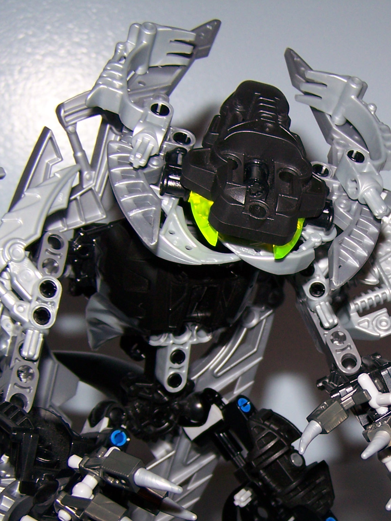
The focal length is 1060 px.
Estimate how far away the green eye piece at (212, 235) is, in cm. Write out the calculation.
Endpoints: (187, 199), (302, 228)
Actual span ≈ 3.3 cm
Apparent span = √((302 - 187)² + (228 - 199)²) = 119 px
Depth = focal length · actual span / apparent span = 1060 · 3.3 / 119 = 29.4 cm
